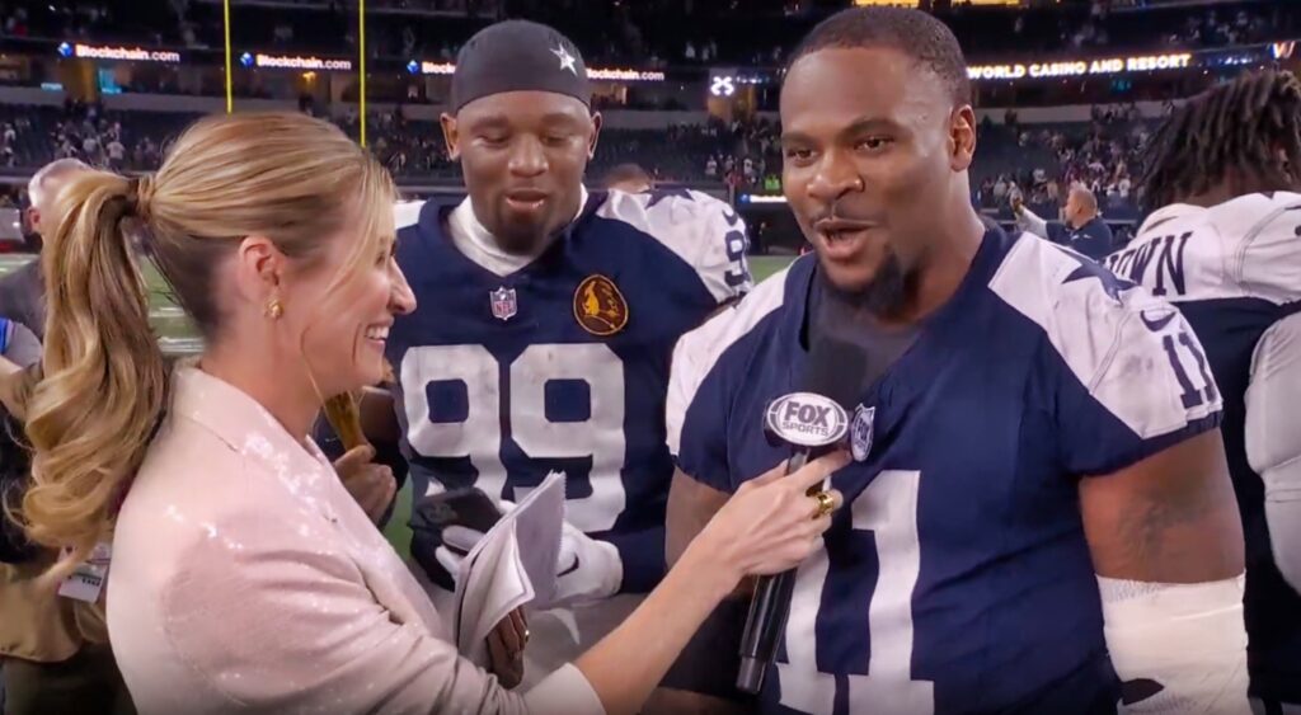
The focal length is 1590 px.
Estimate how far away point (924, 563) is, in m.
1.30
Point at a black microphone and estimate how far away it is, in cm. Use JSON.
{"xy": [809, 442], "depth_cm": 122.1}
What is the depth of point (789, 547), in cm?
121.5
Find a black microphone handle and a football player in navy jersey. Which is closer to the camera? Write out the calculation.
Black microphone handle: at (768, 614), depth: about 125.2 cm
Football player in navy jersey: at (553, 328), depth: about 180.5 cm
Depths: 125.2 < 180.5
Answer: black microphone handle
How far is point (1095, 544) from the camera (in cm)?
125.7
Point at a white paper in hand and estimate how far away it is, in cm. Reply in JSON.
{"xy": [508, 567], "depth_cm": 123.7}
